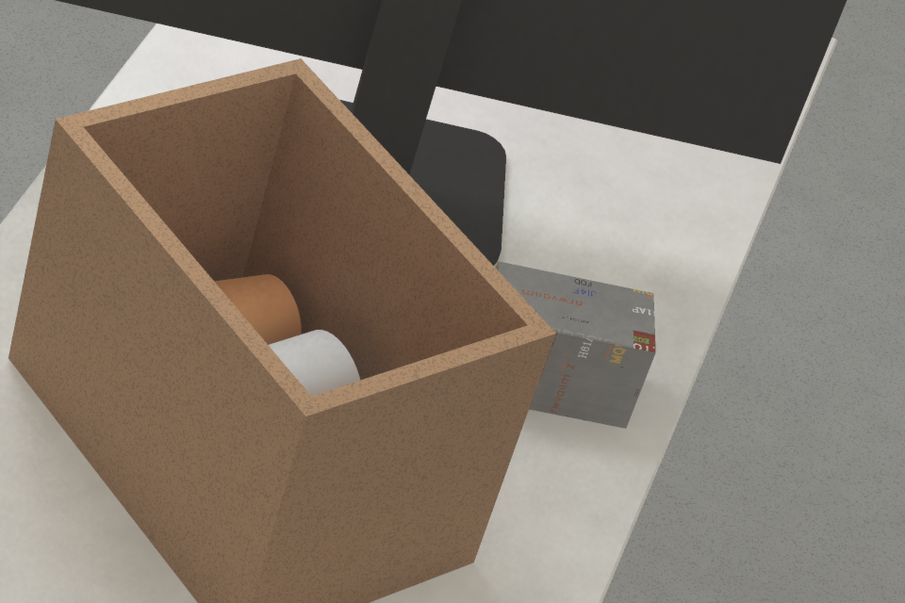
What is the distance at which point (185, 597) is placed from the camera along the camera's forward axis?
1.972m

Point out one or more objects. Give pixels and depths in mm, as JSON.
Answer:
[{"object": "box", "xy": [589, 344], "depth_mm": 2149}]

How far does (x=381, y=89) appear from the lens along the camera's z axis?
225.1 centimetres

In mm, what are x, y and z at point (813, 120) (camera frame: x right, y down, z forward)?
(489, -246, 4022)

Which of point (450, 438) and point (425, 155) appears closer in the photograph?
point (450, 438)

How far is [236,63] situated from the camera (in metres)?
2.420

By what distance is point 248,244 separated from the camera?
7.087 ft

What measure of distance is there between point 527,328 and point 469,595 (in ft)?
0.731

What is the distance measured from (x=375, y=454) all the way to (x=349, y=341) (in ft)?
0.717

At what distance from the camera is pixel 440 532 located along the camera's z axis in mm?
2005

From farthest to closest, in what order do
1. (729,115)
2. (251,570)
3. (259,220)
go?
(729,115)
(259,220)
(251,570)

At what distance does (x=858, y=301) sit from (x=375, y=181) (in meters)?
1.826

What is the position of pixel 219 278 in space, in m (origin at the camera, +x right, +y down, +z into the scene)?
(-0.170, -0.017, 2.166)

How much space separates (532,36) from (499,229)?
167 millimetres

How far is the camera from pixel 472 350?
188.9 centimetres

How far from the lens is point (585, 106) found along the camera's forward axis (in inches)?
90.01

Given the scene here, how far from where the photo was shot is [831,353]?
3.659 metres

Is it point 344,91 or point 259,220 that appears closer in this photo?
point 259,220
